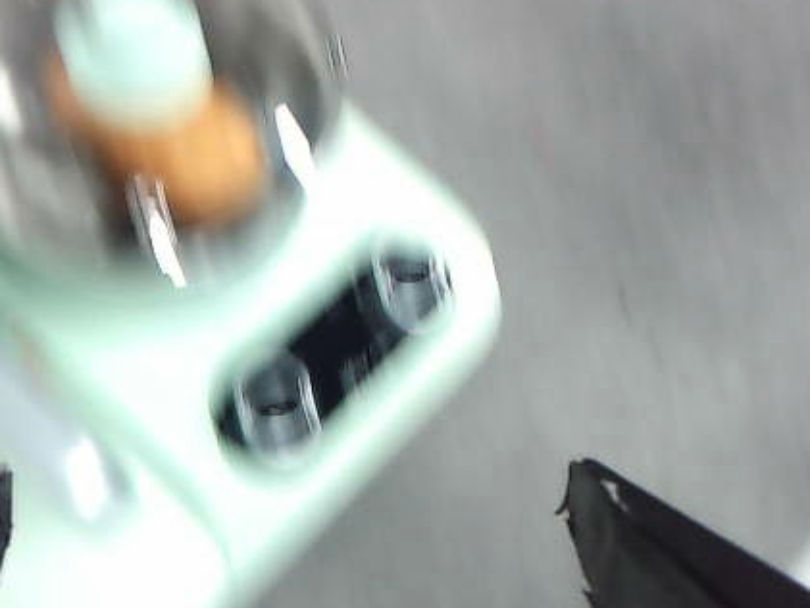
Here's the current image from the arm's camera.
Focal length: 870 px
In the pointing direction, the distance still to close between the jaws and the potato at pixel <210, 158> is 8.5 inches.
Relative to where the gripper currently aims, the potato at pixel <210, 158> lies 1.2 inches left and 0.0 inches up.
